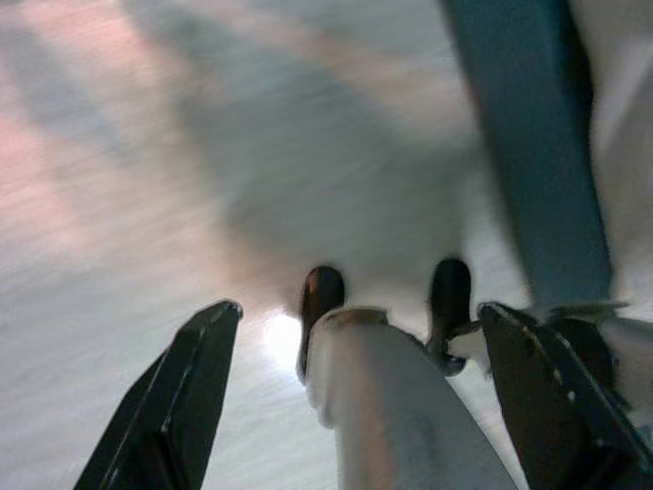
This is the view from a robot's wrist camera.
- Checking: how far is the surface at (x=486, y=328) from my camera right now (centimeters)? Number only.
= 11.1
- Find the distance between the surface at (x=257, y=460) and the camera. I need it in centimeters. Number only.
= 65.7
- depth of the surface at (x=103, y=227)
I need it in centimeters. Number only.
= 62.4
